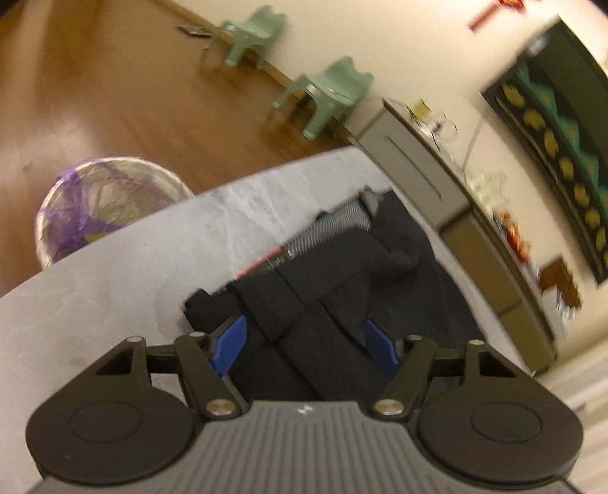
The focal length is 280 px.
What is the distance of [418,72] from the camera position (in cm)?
129.9

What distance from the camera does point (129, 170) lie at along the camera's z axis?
38.3 cm

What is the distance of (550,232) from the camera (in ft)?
4.173

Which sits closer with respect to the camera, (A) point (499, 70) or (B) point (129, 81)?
(B) point (129, 81)

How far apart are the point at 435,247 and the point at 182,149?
32.97 inches

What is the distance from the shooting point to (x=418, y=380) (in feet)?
0.224

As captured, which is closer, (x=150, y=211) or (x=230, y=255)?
(x=230, y=255)

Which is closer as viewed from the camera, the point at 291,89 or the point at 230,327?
the point at 230,327

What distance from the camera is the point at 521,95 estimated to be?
1.000 metres

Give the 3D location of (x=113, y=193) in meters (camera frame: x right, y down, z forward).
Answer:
(-0.324, -0.107, 0.385)

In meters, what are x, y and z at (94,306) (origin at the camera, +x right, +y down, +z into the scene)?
(-0.122, 0.027, 0.127)

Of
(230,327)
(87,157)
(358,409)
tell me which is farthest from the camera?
(87,157)

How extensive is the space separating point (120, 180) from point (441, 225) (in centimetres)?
136.4

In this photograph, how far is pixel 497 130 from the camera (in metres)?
1.227

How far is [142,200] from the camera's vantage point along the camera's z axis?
42.1 centimetres

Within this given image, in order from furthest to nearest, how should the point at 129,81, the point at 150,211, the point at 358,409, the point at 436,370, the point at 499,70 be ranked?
the point at 499,70 → the point at 129,81 → the point at 150,211 → the point at 436,370 → the point at 358,409

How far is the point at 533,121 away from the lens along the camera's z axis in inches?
40.23

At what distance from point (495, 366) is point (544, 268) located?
1963 mm

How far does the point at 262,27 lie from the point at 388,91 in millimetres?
1010

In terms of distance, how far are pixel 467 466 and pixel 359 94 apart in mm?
1723

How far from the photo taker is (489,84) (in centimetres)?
112.3

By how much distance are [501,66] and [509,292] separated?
50.12 inches

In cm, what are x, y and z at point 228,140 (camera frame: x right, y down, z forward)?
(-31.3, -46.7, 102.6)
